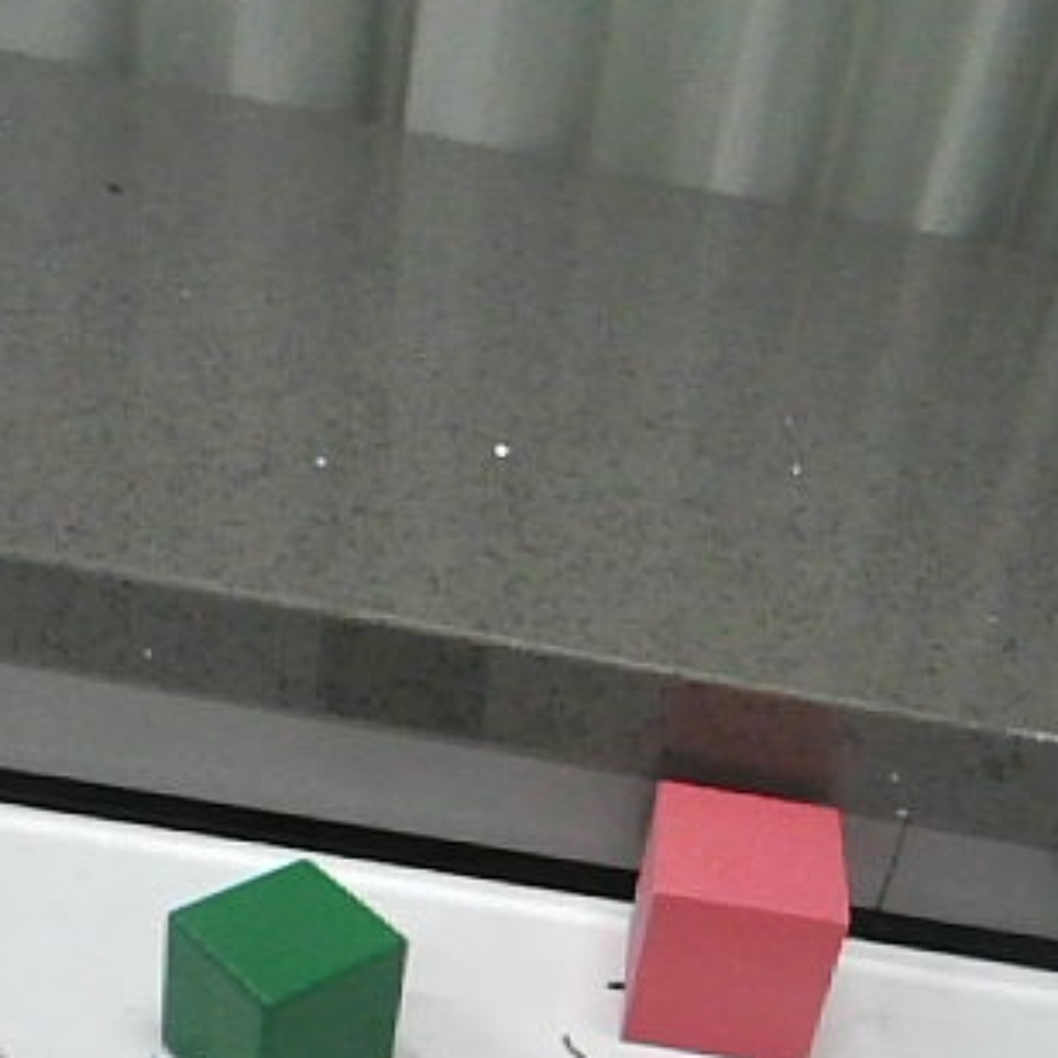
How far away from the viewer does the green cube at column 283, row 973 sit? About 17.6 inches from the camera.
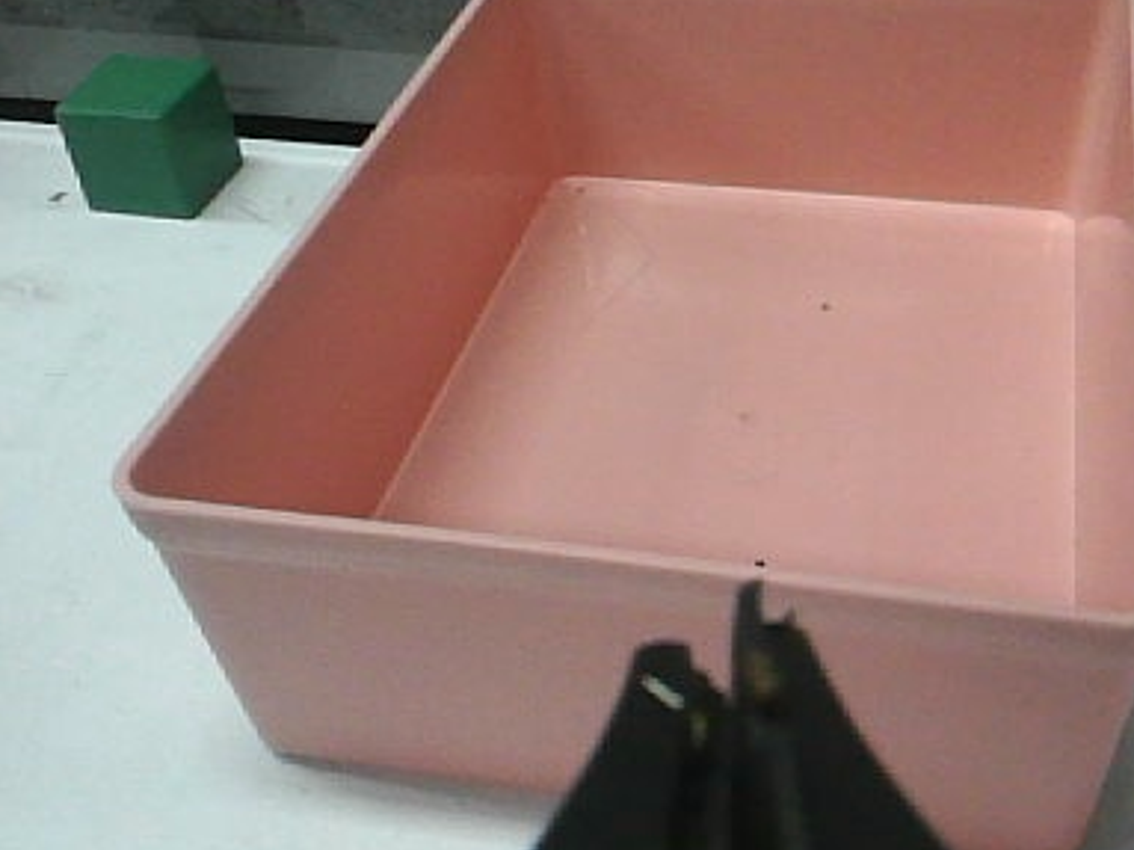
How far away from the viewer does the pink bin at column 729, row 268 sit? About 22.4 inches from the camera.
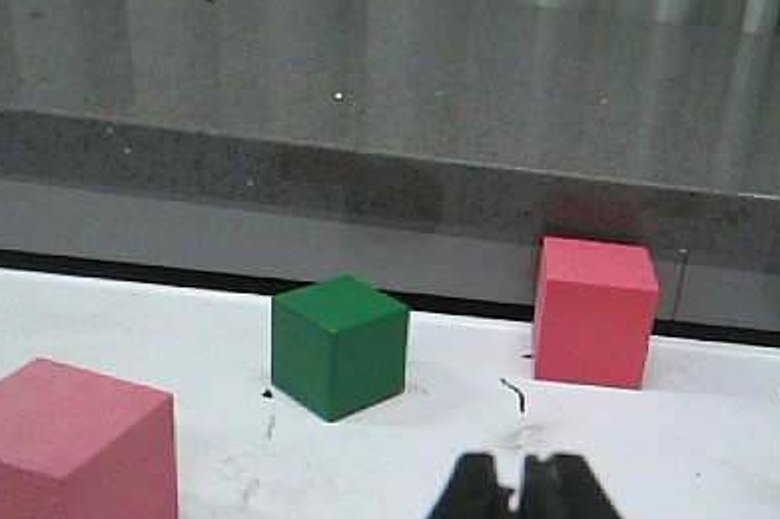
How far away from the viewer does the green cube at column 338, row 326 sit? About 17.7 inches from the camera.
